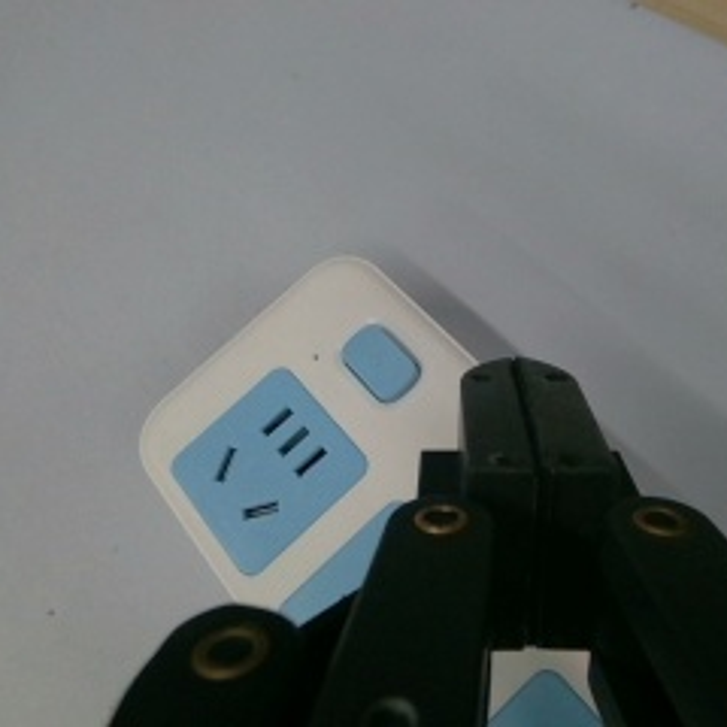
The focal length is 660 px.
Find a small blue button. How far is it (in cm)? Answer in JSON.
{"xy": [383, 365], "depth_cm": 14.5}
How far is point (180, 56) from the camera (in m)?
0.239
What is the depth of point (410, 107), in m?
0.209
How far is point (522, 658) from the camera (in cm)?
10.8
